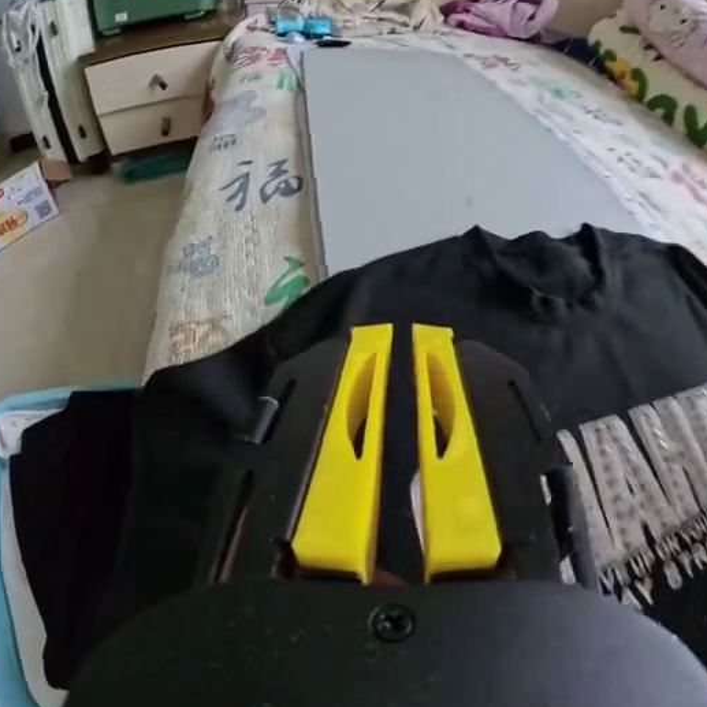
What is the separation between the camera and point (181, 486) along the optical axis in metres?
0.277

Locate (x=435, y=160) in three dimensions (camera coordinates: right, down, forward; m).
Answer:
(0.118, -0.287, 0.518)

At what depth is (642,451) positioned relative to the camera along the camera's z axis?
0.268 meters

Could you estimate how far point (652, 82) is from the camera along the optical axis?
87.5 cm

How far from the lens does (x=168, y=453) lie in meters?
0.296

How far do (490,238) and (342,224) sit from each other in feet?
0.553

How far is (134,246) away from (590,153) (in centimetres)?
132.4

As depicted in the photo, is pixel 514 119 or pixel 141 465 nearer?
pixel 141 465

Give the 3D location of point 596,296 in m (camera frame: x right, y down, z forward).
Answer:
(0.262, -0.059, 0.358)

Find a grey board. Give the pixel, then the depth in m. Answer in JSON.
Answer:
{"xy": [425, 131], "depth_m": 0.576}

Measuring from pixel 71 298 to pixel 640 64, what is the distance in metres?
2.147

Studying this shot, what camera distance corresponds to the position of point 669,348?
12.84 inches

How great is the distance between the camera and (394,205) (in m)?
0.447

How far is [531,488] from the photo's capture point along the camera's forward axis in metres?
0.069

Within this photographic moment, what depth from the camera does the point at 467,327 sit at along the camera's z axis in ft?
1.107

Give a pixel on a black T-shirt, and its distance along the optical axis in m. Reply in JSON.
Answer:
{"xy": [685, 350], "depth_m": 0.324}

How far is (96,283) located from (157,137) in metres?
0.636

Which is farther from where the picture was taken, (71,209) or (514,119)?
(71,209)

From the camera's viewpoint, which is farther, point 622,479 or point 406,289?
point 406,289
